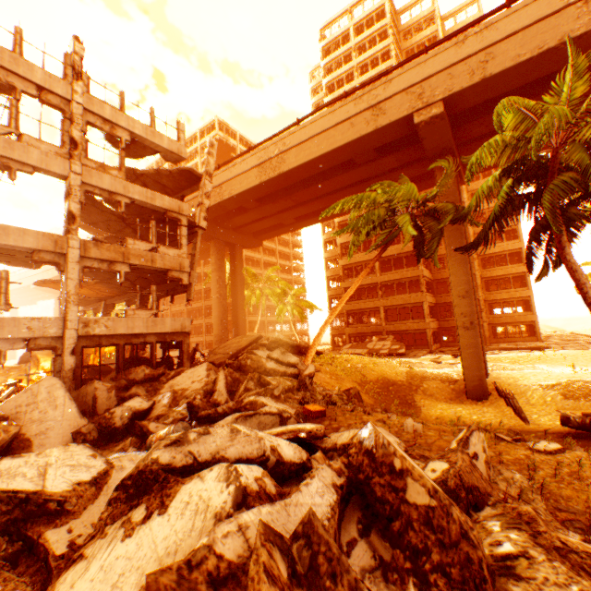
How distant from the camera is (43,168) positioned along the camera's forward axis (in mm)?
10633

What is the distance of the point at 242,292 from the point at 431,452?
105 feet

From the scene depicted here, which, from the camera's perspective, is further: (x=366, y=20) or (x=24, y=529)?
(x=366, y=20)

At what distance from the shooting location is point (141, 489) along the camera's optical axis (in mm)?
2877

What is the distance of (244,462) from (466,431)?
12.2ft

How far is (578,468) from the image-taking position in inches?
183

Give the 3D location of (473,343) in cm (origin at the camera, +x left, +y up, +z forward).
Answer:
(-1113, -298, 1850)

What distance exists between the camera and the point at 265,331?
183ft

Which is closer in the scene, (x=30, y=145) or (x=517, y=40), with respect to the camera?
(x=30, y=145)

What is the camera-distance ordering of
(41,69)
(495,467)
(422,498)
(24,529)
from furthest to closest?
(41,69) → (495,467) → (24,529) → (422,498)

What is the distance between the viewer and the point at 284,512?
7.48 feet

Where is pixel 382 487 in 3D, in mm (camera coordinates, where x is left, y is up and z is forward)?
(-825, -1811, 2793)

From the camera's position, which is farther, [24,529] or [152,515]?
[24,529]

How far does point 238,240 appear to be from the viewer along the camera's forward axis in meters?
36.2

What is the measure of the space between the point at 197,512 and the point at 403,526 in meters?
1.77

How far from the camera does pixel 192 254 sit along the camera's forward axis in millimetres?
16281

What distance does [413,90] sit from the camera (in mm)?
17844

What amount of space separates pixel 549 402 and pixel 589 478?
1541 cm

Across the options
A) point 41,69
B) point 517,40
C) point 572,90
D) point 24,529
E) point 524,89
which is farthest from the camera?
point 524,89

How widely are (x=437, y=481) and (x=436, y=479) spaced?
0.04 m

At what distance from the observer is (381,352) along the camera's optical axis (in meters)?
31.1

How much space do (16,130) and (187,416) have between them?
11.5 meters

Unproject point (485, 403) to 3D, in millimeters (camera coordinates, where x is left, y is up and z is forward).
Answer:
(-11519, -6530, 17938)
